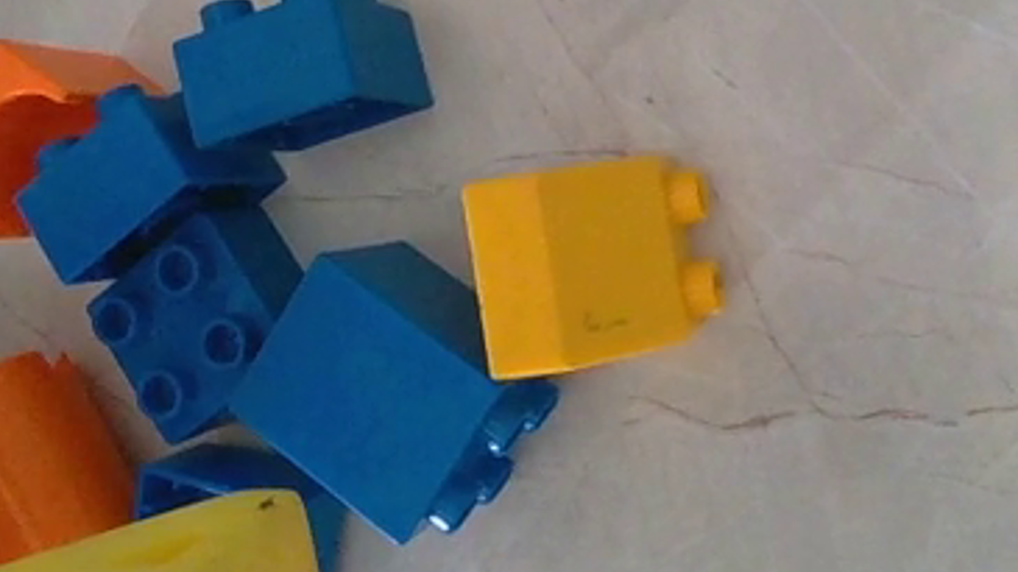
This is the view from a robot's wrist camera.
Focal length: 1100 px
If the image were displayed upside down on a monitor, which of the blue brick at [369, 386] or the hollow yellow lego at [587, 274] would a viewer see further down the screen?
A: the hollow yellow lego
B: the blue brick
A
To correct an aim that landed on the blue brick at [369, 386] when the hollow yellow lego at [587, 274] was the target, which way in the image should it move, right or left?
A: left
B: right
B
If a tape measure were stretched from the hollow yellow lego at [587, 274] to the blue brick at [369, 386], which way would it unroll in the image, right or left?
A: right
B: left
B
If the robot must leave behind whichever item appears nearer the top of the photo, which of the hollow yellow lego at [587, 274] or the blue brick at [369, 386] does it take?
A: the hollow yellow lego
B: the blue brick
B
